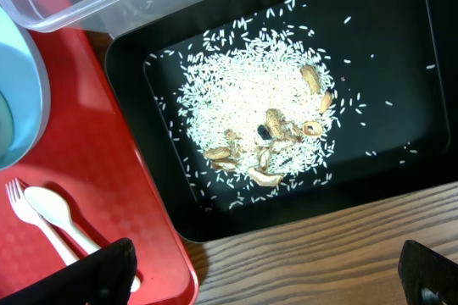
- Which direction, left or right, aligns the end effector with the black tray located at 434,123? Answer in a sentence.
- To grasp the black tray located at 434,123, the jaws have to slide right.
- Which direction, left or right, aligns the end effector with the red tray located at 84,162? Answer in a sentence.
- To grasp the red tray located at 84,162, the jaws have to slide left.
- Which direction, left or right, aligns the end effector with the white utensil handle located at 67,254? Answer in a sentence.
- To grasp the white utensil handle located at 67,254, the jaws have to slide left.
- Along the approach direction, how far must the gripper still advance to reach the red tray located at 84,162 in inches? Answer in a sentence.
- Counting only the direction the gripper points, the red tray located at 84,162 is ahead of the jaw tips by 7.1 inches.
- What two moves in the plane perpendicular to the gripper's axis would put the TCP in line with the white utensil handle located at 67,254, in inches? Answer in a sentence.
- Aligning the claw with the white utensil handle located at 67,254 in the gripper's frame takes 9.0 inches to the left and 6.4 inches down.
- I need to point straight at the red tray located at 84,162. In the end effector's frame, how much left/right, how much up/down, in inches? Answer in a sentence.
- Aligning the claw with the red tray located at 84,162 in the gripper frame takes 7.5 inches to the left and 2.2 inches down.
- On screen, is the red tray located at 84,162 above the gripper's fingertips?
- Yes.
